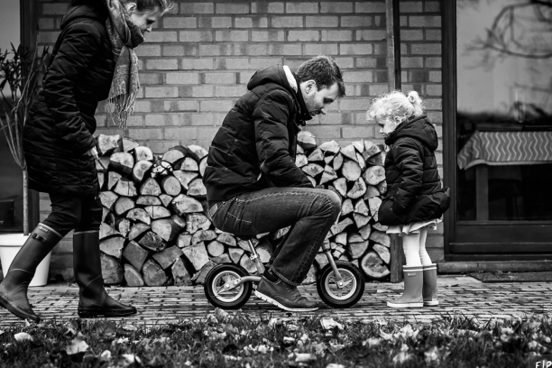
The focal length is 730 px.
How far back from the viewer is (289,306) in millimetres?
4342

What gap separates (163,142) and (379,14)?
7.21ft

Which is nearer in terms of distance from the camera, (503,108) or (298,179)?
(298,179)

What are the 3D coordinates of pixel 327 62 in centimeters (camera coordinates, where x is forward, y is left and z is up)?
(438, -31, 73)

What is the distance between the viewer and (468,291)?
211 inches

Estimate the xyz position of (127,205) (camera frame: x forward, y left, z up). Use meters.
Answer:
(5.77, 1.18, -0.17)

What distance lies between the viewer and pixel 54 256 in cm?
616

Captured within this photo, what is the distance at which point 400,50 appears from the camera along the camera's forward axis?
639cm

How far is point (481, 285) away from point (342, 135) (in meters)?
1.73

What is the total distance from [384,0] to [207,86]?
1.73 metres

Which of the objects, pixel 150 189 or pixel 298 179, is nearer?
pixel 298 179

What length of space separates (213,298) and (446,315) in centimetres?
145

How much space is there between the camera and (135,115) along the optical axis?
6.29 metres

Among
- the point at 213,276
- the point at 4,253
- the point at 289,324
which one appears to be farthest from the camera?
the point at 4,253

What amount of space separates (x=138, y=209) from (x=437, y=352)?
10.8ft

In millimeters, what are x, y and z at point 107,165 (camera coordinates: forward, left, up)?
(5835, 1354, 149)

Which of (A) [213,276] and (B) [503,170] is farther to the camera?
(B) [503,170]

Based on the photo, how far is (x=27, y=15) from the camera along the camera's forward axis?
20.6 feet

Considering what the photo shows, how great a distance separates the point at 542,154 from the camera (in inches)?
260

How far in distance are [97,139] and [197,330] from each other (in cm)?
284

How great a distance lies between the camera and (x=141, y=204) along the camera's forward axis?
5.78m

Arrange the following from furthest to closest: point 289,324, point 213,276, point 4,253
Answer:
point 4,253
point 213,276
point 289,324

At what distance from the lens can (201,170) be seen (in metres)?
5.82
